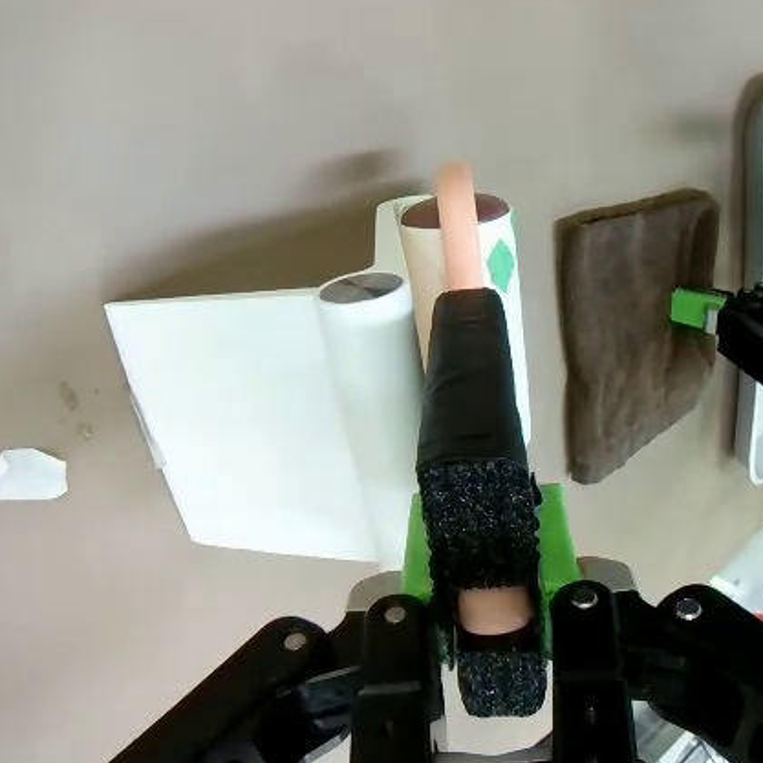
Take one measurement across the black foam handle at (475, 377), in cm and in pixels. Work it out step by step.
True span ≈ 1.8 cm
Opposite edges: (427, 379), (513, 377)
Span in pixels = √((513 − 427)² + (379 − 377)²) = 86 px
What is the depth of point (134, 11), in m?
0.18
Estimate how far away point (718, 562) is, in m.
0.64
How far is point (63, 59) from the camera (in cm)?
16.8
